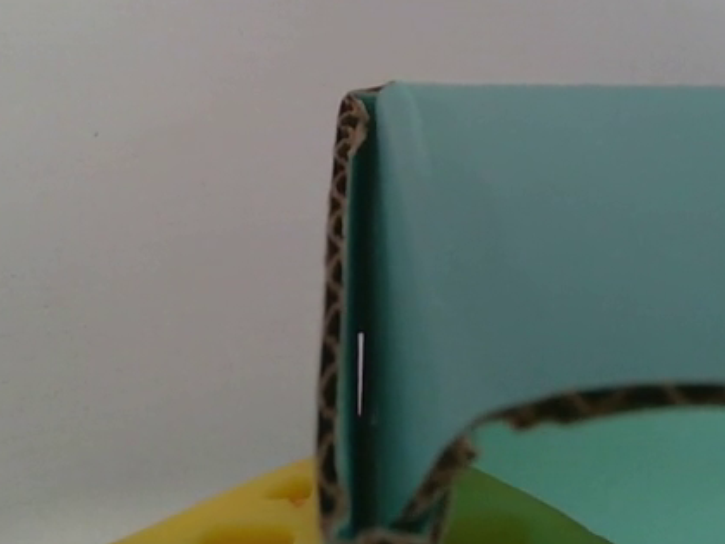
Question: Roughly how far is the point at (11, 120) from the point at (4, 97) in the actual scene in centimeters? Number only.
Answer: 0.7

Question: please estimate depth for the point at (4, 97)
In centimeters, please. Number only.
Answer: 17.8

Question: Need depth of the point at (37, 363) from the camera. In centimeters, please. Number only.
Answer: 16.2

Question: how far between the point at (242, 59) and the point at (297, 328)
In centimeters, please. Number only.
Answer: 8.3

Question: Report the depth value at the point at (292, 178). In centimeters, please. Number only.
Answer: 19.4

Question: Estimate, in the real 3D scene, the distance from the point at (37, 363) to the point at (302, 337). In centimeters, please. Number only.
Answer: 6.5

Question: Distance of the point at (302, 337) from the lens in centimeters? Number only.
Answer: 18.2

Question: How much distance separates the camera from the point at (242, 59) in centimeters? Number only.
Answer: 20.1

